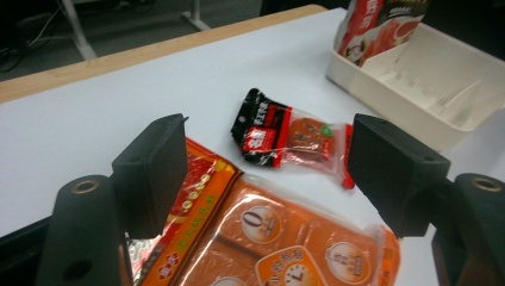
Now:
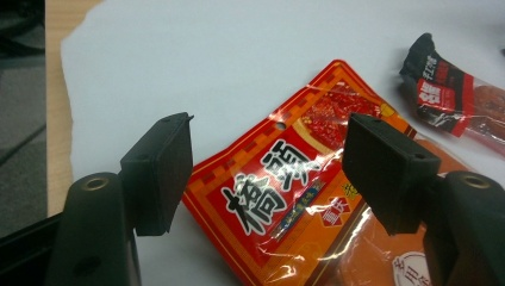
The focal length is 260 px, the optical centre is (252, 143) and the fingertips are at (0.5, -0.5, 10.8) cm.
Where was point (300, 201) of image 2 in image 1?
[145, 265]
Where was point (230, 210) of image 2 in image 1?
out of view
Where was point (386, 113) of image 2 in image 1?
[218, 169]
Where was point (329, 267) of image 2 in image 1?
out of view
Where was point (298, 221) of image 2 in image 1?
[143, 281]
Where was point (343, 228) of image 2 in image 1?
[172, 277]
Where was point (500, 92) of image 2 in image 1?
[309, 122]
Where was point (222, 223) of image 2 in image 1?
out of view
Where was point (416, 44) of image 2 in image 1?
[246, 99]
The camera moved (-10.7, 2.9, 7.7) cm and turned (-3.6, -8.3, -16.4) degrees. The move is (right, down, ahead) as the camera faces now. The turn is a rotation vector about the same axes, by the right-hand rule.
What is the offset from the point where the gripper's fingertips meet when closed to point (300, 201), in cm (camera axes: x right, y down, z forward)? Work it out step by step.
Same point in image 1: (145, 265)
Lens distortion: small
Without the rotation = (145, 265) rotated by (3.6, 8.3, 16.4) degrees = (163, 213)
Shift in x = 163 − 300 = -137 px
Pixels from centre = 163 − 252 = -89 px
Depth = (focal length × move right − pixels from centre × move ahead) / shift = (260 × (-10.7) − (-89) × 7.7) / (-137) = (-2782 − (-685.3)) / (-137) = -2096.7 / (-137) = 15.3 cm
Right of the camera = (x − centre x) × depth / focal length = (300 − 252) × 15.3 / 260 = 2.8 cm
Down from the camera = (y − centre y) × depth / focal length = (201 − 143) × 15.3 / 260 = 3.4 cm
From the fingertips = (right, down, depth) − fingertips = (2.8, 3.4, 15.3) − (0.5, -0.5, 10.8) = (2.3, 3.9, 4.5) cm
Between the fingers? no
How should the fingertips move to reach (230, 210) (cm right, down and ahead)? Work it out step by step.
Same point in image 1: out of view, so can't triangulate
Depth by eye ≈ 13.8 cm
Right of the camera = (x − centre x) × depth / focal length = (230 − 252) × 13.8 / 260 = -1.2 cm
Down from the camera = (y − centre y) × depth / focal length = (210 − 143) × 13.8 / 260 = 3.6 cm
From the fingertips = (right, down, depth) − fingertips = (-1.2, 3.6, 13.8) − (0.5, -0.5, 10.8) = (-1.7, 4.1, 3.0) cm
Between the fingers? no
